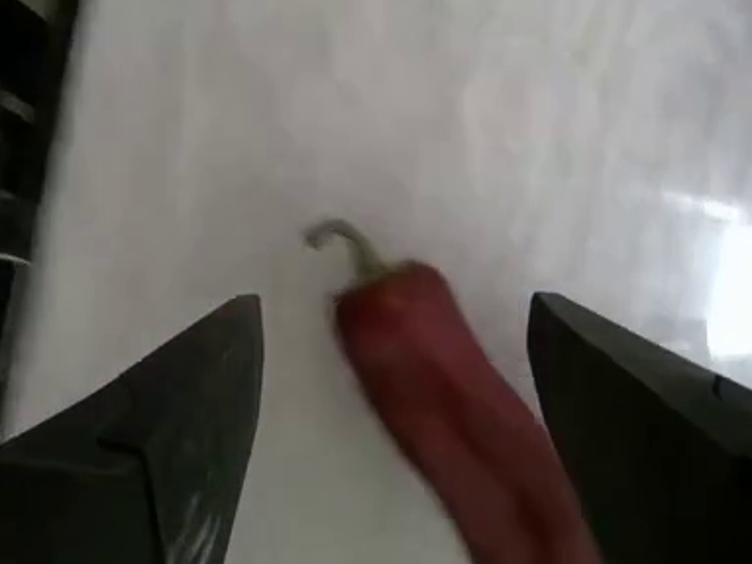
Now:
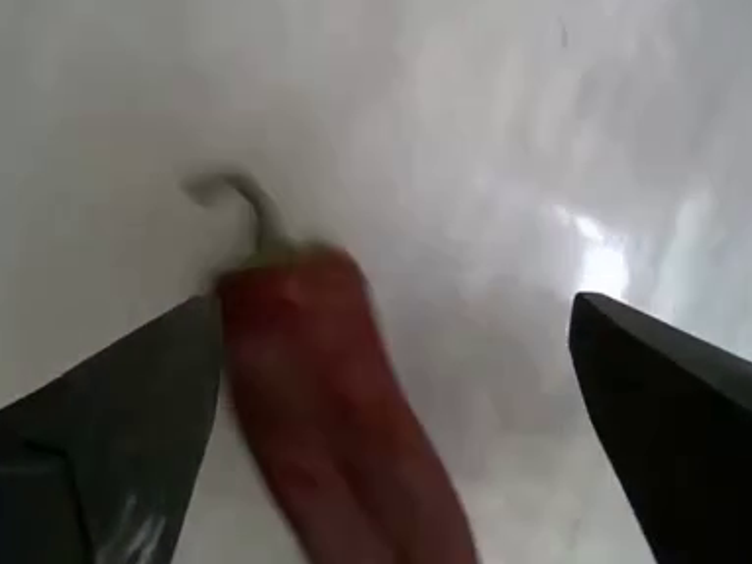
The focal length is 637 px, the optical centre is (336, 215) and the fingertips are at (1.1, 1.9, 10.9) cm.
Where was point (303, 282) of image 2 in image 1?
[397, 293]
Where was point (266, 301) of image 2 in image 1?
[372, 312]
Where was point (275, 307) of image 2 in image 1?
[380, 316]
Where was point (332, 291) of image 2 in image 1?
[421, 295]
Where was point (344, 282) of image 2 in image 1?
[430, 287]
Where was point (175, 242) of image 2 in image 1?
[300, 278]
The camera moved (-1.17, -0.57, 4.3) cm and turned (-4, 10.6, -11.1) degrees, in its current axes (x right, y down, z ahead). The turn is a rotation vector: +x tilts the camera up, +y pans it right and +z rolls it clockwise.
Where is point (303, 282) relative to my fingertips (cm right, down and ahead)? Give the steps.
Match in image 1: (397, 293)
Lens distortion: small
Without the rotation = (397, 293) rotated by (4, -10.6, 11.1) degrees = (268, 247)
Disparity in x = 268 - 303 = -35 px
Pixels from centre = 268 - 336 = -68 px
Depth = (focal length × move right - pixels from centre × move ahead) / disparity = (637 × (-1.17) - (-68) × 4.3) / (-35) = (-745.29 - (-292.4)) / (-35) = -452.89 / (-35) = 12.9 cm
Right of the camera = (x - centre x) × depth / focal length = (303 - 336) × 12.9 / 637 = -0.7 cm
Down from the camera = (y - centre y) × depth / focal length = (282 - 215) × 12.9 / 637 = 1.4 cm
Offset = (right, down, depth) - fingertips = (-0.7, 1.4, 12.9) - (1.1, 1.9, 10.9) = (-1.8, -0.5, 2.0) cm
Is that point where the fingertips would close? no
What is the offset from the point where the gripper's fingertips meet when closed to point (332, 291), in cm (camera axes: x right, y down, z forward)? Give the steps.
Match in image 1: (421, 295)
Lens distortion: small
Without the rotation = (421, 295) rotated by (4, -10.6, 11.1) degrees = (291, 253)
Disparity in x = 291 - 332 = -41 px
Pixels from centre = 291 - 336 = -45 px
Depth = (focal length × move right - pixels from centre × move ahead) / disparity = (637 × (-1.17) - (-45) × 4.3) / (-41) = (-745.29 - (-193.5)) / (-41) = -551.79 / (-41) = 13.5 cm
Right of the camera = (x - centre x) × depth / focal length = (332 - 336) × 13.5 / 637 = -0.1 cm
Down from the camera = (y - centre y) × depth / focal length = (291 - 215) × 13.5 / 637 = 1.6 cm
Offset = (right, down, depth) - fingertips = (-0.1, 1.6, 13.5) - (1.1, 1.9, 10.9) = (-1.2, -0.3, 2.6) cm
Is that point where the fingertips would close? no
